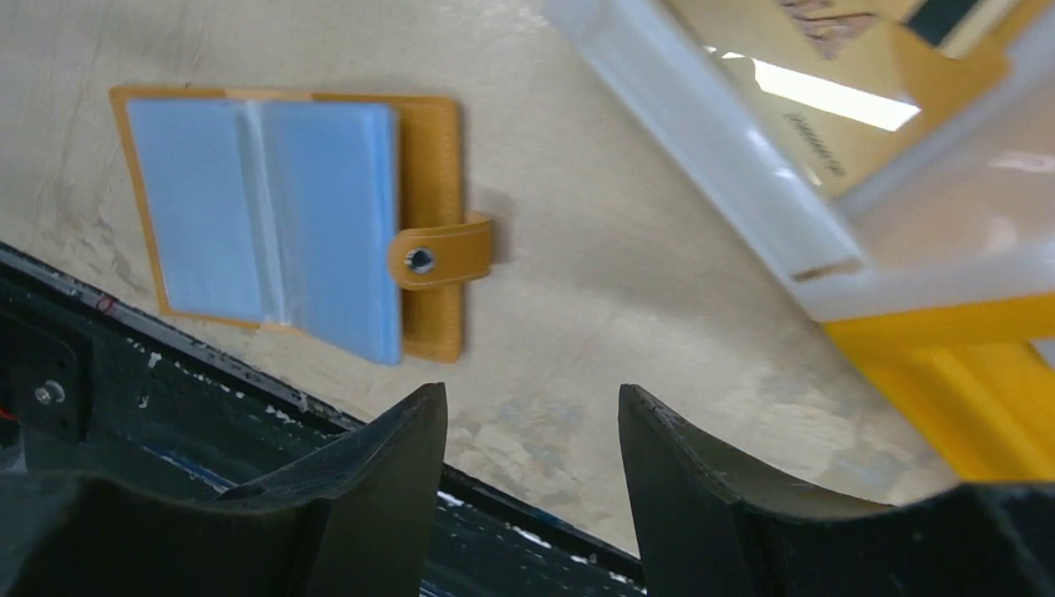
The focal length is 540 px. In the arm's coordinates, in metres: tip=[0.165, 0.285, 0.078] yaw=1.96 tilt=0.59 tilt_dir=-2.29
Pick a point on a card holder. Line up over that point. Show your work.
Card holder: at (288, 177)
Spot straight below the gripper: (583, 324)
Offset right in the picture: about -0.115 m
Offset up in the picture: about 0.056 m
Picture right, in the arm's axes = (cos(yaw), sin(yaw)) = (cos(1.96), sin(1.96)) = (-0.379, 0.925)
Picture up, in the arm's axes = (-sin(yaw), cos(yaw)) = (-0.925, -0.379)
Move = offset right * picture right + offset up * picture up = -0.115 * (-0.379, 0.925) + 0.056 * (-0.925, -0.379) = (-0.008, -0.128) m
Goal = tip + move = (0.165, 0.285) + (-0.008, -0.128) = (0.157, 0.157) m
Length of the move = sqrt((-0.008)^2 + (-0.128)^2) = 0.128 m
Lined up already (within 0.02 m)? 0.128 >= 0.02, so no
